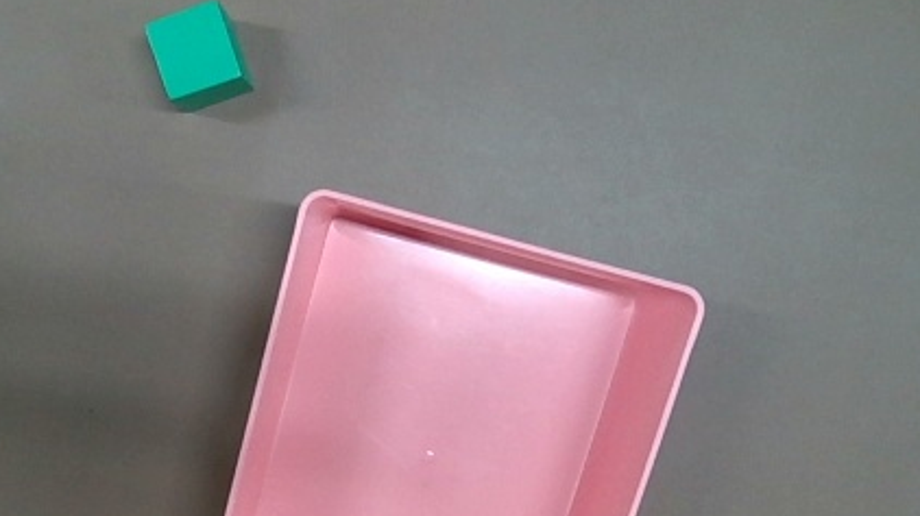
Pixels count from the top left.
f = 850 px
[request] For a two-finger grasp, how wide is the green cube?
[reply] 5.3 cm.
[request] Give an estimate of the distance between the pink bin at column 644, row 449 and the green cube at column 199, row 53.
[reply] 36.8 cm.
[request] So how far away from us is the pink bin in this picture?
[reply] 51.3 cm.
[request] Guess how far the green cube is from the lens.
[reply] 52.3 cm.
